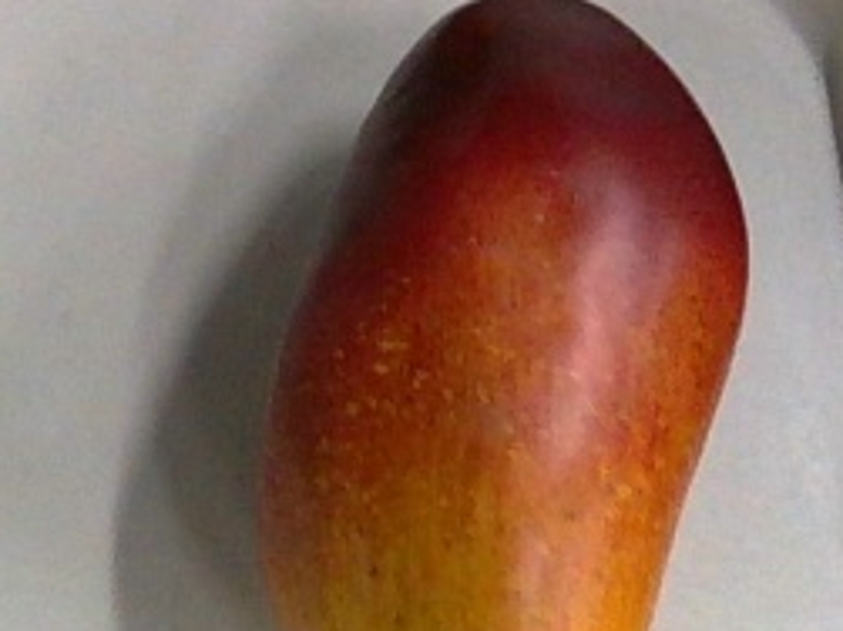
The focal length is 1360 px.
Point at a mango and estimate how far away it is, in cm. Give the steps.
Location: (508, 340)
Edge pixels: (287, 339), (696, 458)
Apparent span = sqrt((696 - 287)**2 + (458 - 339)**2) = 426 px
Physical span ~ 5.6 cm
Depth = focal length * physical span / apparent span = 1360 * 5.6 / 426 = 17.9 cm
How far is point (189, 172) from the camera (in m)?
0.239
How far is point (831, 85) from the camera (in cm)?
26.0
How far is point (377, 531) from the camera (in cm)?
16.4
